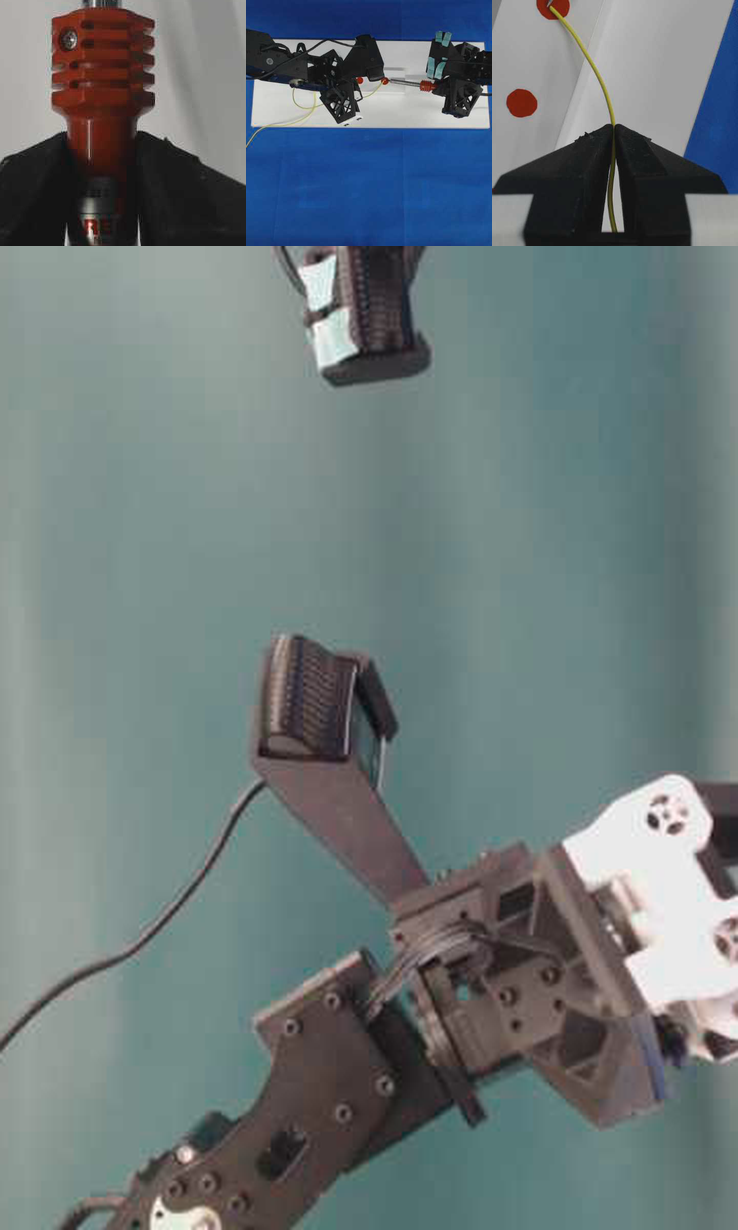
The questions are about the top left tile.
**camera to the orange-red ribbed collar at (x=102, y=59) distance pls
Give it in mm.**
144

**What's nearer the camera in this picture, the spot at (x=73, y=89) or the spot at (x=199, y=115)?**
spot at (x=73, y=89)

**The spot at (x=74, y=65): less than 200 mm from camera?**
yes

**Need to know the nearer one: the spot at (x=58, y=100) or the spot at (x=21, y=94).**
spot at (x=58, y=100)

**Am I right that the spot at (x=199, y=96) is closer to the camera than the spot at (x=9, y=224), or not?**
no

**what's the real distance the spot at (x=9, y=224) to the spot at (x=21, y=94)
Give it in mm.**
125

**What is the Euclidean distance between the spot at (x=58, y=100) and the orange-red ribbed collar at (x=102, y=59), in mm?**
14

